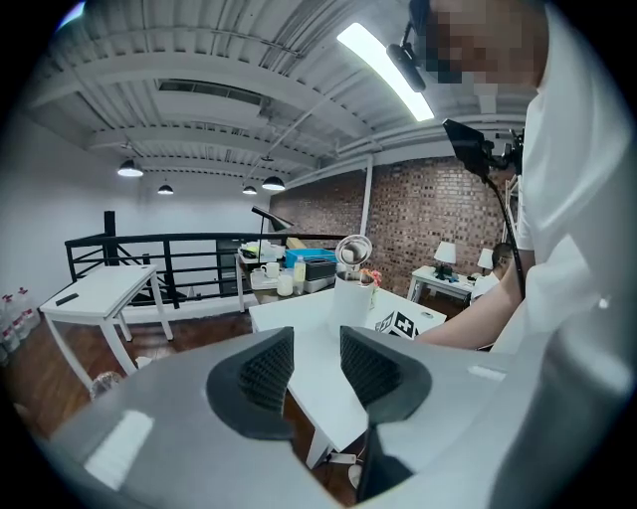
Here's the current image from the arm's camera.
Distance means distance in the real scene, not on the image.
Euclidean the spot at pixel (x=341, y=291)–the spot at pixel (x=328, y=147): 3.64 m
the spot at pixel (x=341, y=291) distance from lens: 0.47 m
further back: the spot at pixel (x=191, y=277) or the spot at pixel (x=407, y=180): the spot at pixel (x=191, y=277)
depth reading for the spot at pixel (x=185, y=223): 4.23 m
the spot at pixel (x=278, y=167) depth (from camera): 4.78 m
